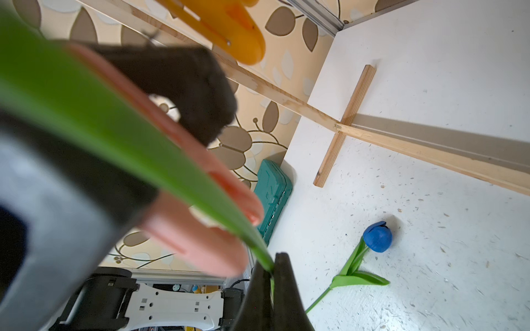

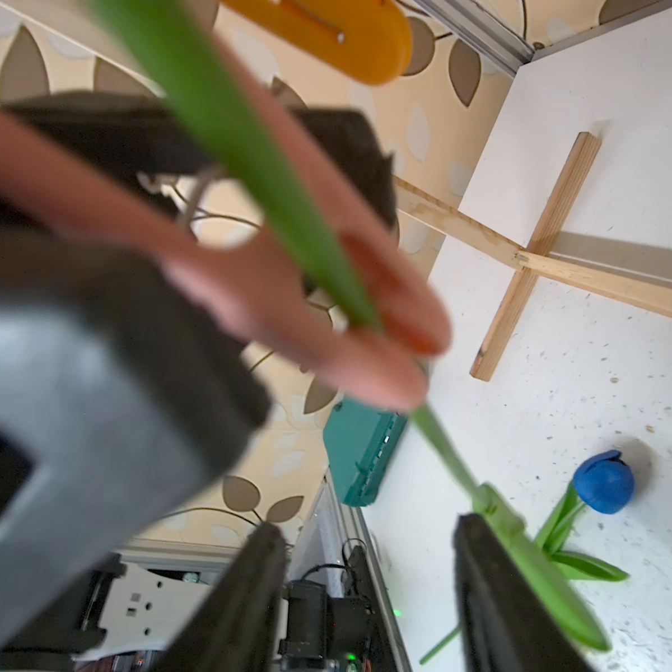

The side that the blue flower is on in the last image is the right.
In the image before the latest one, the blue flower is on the right.
